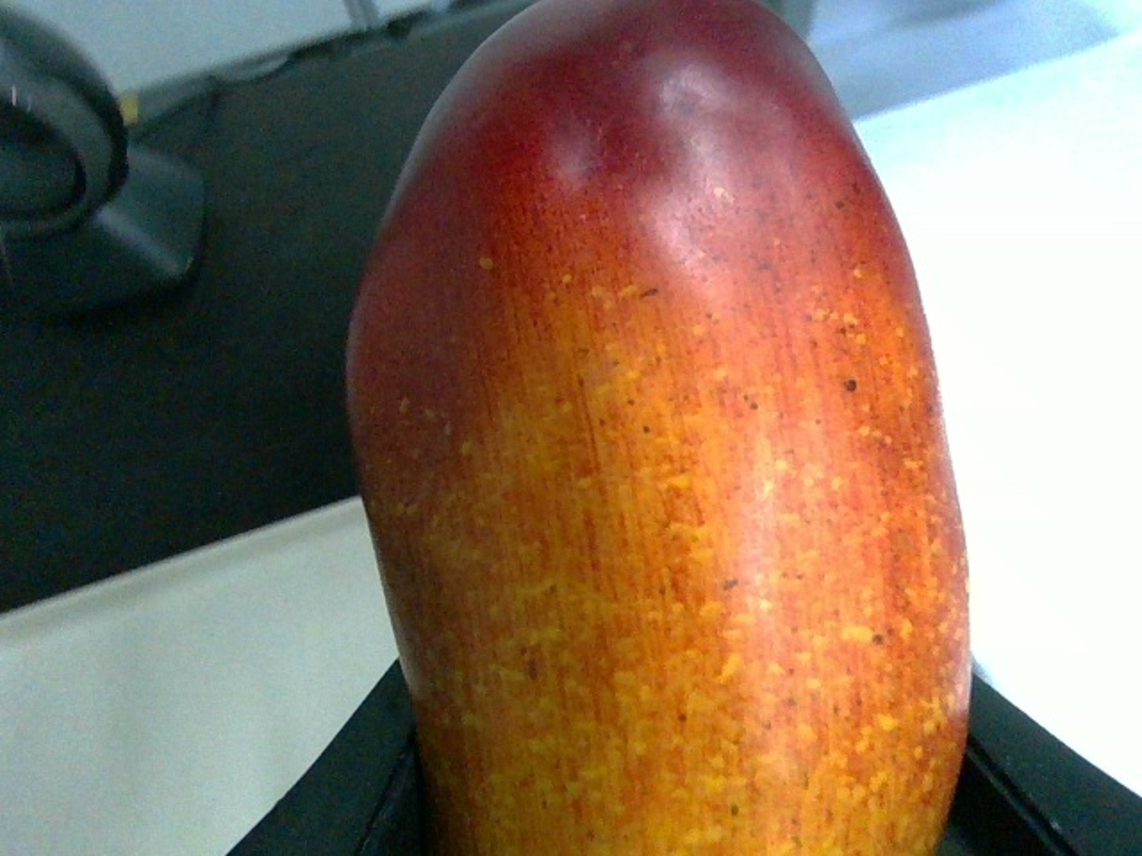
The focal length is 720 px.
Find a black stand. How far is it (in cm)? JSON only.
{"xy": [90, 198], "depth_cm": 33.2}
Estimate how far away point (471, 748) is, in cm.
6.4
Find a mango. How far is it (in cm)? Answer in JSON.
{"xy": [661, 462], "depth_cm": 5.8}
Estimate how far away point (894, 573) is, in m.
0.063
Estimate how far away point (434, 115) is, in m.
0.076
